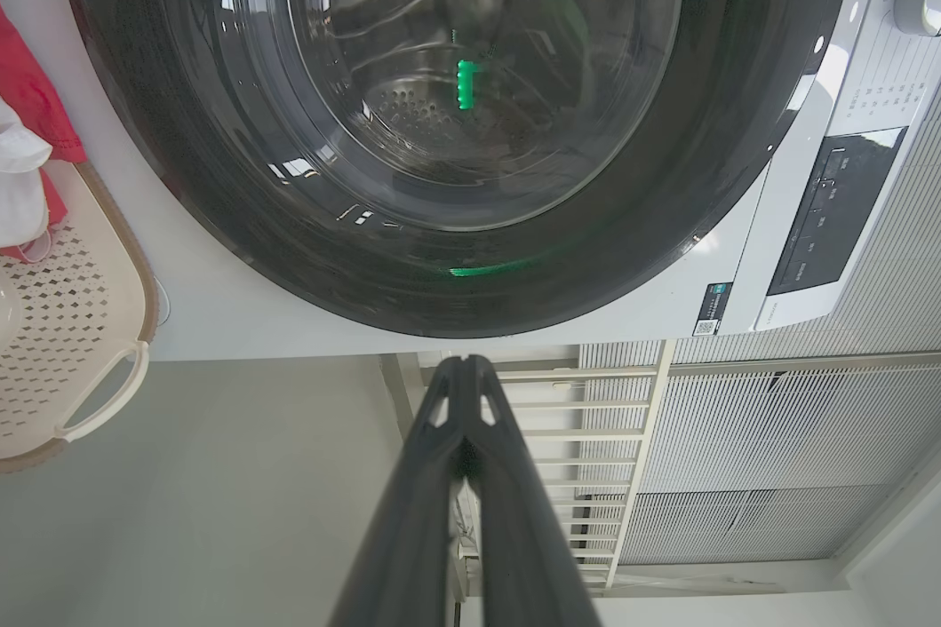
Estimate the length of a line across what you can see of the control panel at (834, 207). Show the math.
Actual size ≈ 18.4 cm
Endpoints: (800, 289), (867, 131)
Apparent size = √((867 - 800)² + (289 - 131)²) = 172 px
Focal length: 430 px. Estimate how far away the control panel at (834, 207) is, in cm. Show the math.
Depth = focal length · actual size / apparent size = 430 · 18.4 / 172 = 46.0 cm
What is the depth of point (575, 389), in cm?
182.1
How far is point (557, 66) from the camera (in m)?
0.36
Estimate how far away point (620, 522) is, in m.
2.02
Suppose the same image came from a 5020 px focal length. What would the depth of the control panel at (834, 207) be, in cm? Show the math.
Depth = focal length · actual size / apparent size = 5020 · 18.4 / 172 = 537.0 cm
